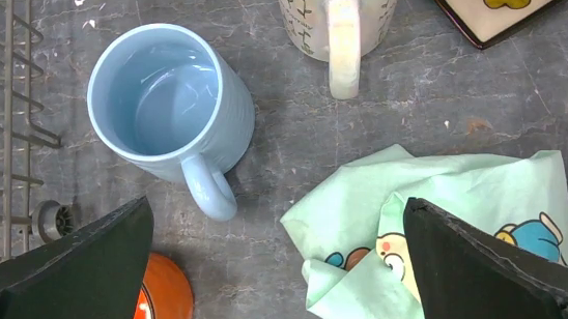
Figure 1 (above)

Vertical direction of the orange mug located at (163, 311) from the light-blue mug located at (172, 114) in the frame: down
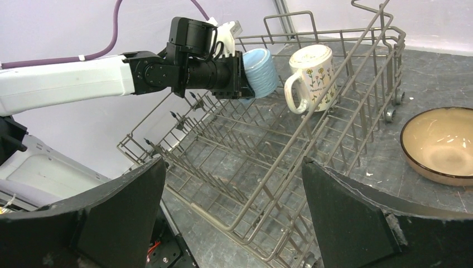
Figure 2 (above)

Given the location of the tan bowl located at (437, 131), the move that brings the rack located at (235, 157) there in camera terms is 33.5cm right, 6.4cm up and 22.4cm back.
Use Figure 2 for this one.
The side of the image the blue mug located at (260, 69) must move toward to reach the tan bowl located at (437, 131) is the right.
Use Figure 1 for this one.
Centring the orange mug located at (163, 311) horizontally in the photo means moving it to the right.
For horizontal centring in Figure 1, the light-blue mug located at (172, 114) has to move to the right.
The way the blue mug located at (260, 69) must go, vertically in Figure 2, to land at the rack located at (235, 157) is down.
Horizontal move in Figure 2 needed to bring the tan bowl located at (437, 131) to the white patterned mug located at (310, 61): left.
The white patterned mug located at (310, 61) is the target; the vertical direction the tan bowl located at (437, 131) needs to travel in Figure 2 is up.
